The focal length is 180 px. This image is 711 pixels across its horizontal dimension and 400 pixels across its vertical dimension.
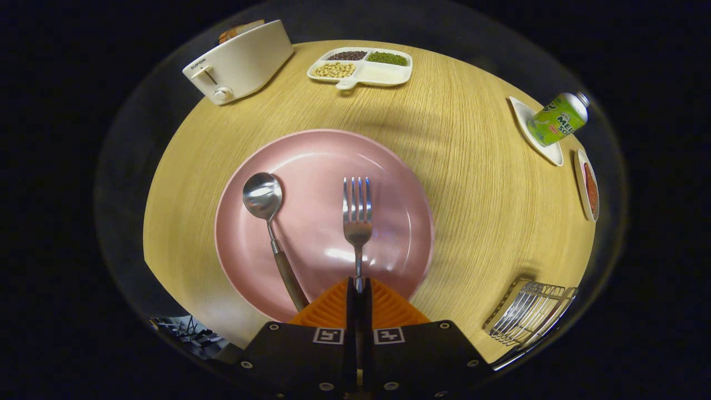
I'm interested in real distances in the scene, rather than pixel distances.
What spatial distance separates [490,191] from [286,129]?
0.26 metres

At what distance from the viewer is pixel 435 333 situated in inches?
2.24

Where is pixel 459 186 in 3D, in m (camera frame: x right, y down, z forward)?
(0.108, -0.026, 0.176)

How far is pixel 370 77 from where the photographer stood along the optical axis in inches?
7.79

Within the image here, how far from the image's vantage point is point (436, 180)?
7.02 inches

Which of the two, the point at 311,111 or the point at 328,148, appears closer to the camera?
the point at 328,148

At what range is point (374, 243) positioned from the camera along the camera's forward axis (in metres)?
0.16

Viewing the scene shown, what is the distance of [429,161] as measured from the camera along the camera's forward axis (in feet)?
0.60

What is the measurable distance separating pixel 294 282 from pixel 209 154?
0.854 feet

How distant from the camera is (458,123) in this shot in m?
0.19

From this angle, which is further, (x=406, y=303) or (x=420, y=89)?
(x=420, y=89)

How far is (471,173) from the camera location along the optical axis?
17.8 cm

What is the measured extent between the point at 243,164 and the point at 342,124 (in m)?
0.12

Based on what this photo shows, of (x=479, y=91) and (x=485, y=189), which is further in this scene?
(x=479, y=91)

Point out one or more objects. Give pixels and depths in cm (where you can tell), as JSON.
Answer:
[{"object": "small dish", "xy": [587, 186]}, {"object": "spoon", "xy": [266, 211], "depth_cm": 16.3}, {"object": "green can", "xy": [557, 119]}, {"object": "pink plate", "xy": [310, 161], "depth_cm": 17.3}, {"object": "steel fork", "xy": [356, 216], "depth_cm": 14.9}, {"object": "white toaster", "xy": [241, 62]}]

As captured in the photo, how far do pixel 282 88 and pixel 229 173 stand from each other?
178mm

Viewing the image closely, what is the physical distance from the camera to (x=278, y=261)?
14.6cm

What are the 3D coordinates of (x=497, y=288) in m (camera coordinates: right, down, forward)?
(0.169, 0.114, 0.154)
